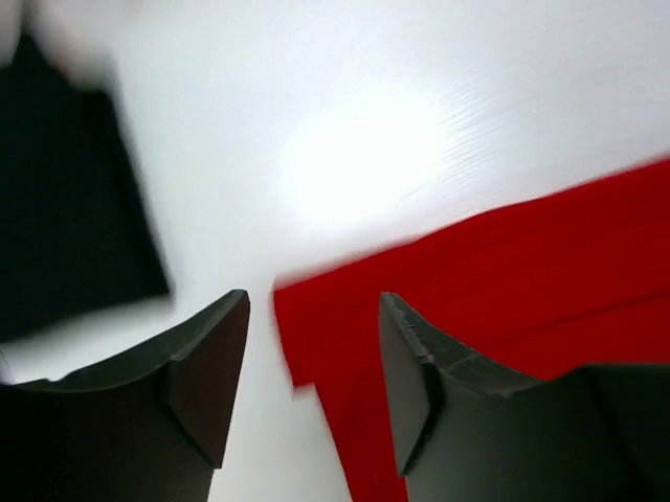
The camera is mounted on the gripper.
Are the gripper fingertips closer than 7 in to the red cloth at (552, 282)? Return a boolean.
false
